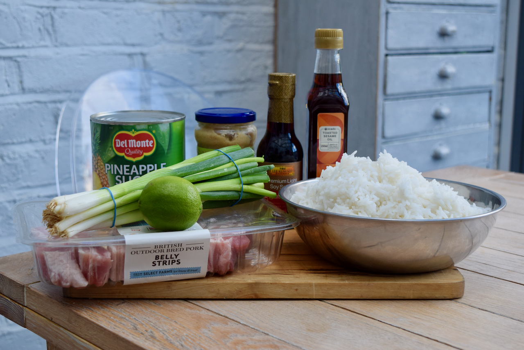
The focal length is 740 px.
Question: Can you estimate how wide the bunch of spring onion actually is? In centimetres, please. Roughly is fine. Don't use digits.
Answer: Four centimetres

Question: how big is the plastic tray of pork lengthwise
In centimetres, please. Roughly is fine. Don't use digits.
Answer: Twenty-two centimetres

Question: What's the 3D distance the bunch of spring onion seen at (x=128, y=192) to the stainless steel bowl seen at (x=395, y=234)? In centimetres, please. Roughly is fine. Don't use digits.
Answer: Twenty-two centimetres

